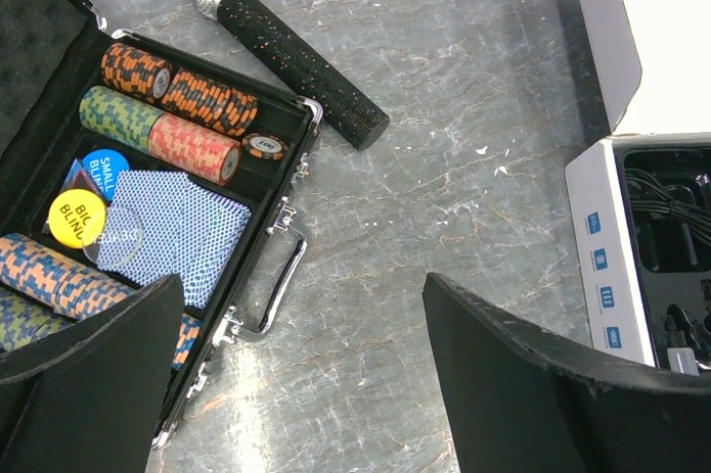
**Question:** Looking through the wrist camera, on which side of the gripper would you not find the black microphone: left or right?
**Answer:** right

**Question:** Would the centre of the photo get closer to the black microphone if the black microphone were nudged slightly leftward?
**Answer:** no

